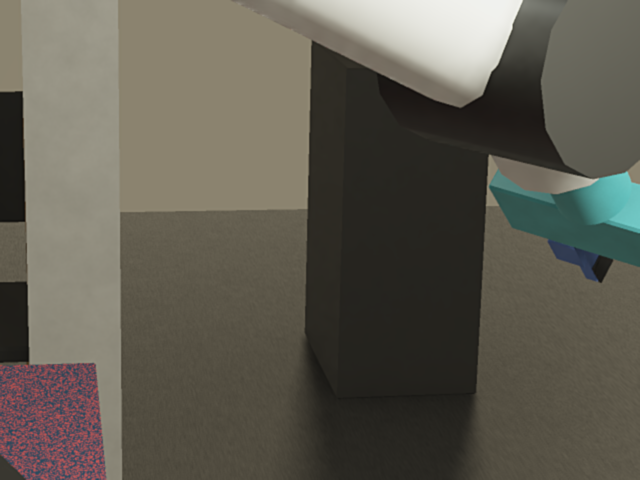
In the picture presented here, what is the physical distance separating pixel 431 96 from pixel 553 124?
2.82 inches

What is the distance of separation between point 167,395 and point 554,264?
67.36 inches

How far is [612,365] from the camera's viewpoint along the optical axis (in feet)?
13.818

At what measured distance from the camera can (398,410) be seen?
385.4 cm

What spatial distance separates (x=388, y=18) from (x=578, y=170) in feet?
0.414

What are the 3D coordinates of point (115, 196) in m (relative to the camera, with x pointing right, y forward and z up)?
(-0.351, 2.730, 0.075)

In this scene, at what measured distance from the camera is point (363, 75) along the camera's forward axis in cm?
371.6

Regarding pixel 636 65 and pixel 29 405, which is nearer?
pixel 636 65

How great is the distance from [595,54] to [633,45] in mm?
29

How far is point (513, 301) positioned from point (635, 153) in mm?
3968

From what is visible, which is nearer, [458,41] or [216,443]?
[458,41]

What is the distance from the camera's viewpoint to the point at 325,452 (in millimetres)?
3589

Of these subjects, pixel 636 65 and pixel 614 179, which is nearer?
pixel 636 65

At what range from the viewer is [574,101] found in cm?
77.1

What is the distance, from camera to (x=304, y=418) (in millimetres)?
3788

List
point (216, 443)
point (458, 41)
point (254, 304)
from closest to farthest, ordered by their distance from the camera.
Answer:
point (458, 41)
point (216, 443)
point (254, 304)

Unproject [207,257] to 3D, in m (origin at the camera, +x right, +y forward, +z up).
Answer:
(-0.364, 5.136, -0.057)

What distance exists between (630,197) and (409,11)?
0.248 metres

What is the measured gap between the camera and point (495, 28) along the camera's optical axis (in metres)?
0.764

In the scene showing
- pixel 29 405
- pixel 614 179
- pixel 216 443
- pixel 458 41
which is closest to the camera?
pixel 458 41

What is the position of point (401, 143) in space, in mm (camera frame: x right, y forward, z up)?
(193, 3774, 229)

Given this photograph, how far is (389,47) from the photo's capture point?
29.62 inches

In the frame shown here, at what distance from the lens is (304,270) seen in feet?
16.462
